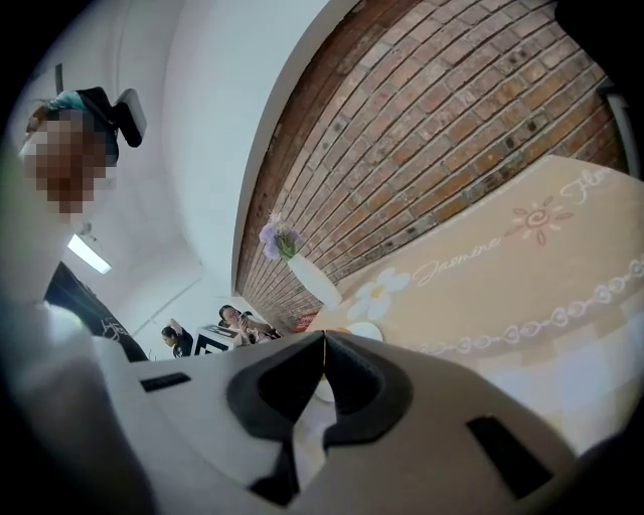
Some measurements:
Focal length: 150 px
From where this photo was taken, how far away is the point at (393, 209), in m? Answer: 0.523 meters
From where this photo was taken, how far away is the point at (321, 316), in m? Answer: 0.504 meters
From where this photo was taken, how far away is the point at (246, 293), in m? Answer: 2.365 meters
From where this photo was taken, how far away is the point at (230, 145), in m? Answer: 0.566 meters
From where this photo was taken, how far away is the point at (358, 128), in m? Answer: 0.422 meters
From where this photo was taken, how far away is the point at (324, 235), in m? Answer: 0.781 meters
